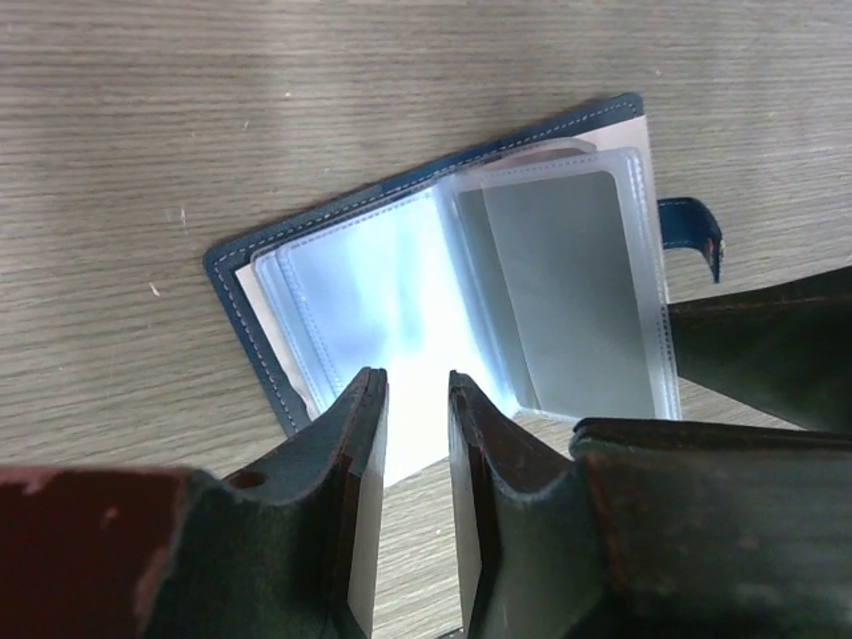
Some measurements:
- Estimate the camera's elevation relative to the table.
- 16.2 centimetres
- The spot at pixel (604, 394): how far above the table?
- 3.9 centimetres
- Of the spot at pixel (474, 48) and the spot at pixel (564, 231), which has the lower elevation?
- The spot at pixel (474, 48)
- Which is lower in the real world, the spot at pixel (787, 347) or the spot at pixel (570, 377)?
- The spot at pixel (570, 377)
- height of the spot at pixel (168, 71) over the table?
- 0.0 centimetres
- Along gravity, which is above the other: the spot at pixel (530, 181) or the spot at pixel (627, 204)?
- The spot at pixel (627, 204)
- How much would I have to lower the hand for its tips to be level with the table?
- 3.5 centimetres
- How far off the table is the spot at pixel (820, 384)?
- 8.7 centimetres
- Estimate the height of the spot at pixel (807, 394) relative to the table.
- 8.4 centimetres
